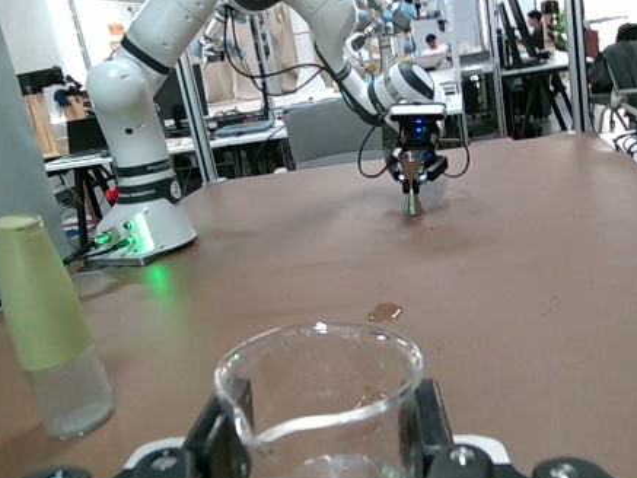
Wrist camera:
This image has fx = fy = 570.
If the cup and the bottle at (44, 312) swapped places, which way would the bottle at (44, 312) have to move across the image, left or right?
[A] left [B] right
B
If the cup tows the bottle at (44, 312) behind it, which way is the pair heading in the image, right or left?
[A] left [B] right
B
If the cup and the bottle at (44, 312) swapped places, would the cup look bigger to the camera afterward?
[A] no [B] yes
A
